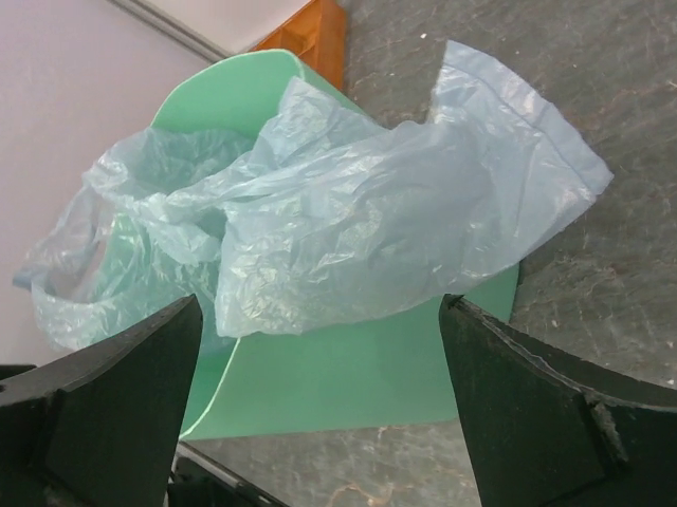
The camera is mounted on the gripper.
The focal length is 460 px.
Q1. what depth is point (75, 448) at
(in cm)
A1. Its depth is about 7.2 cm.

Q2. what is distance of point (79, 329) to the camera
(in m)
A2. The depth is 0.308 m.

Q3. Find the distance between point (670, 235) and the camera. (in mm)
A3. I'd say 317 mm.

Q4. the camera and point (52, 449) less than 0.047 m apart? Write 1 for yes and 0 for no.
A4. 0

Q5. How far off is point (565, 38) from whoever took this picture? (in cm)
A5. Close to 41.0 cm.

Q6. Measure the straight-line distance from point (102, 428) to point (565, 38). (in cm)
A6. That's roughly 46.6 cm.

